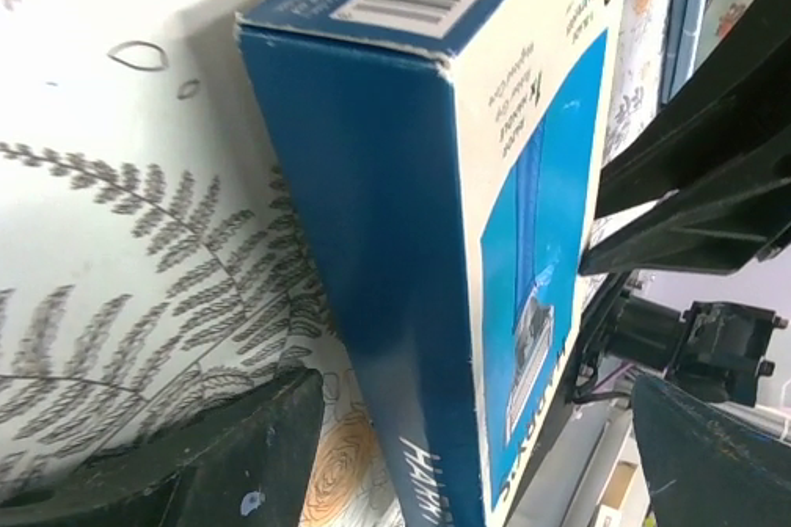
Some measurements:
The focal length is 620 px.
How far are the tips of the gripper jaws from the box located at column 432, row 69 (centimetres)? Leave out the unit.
8
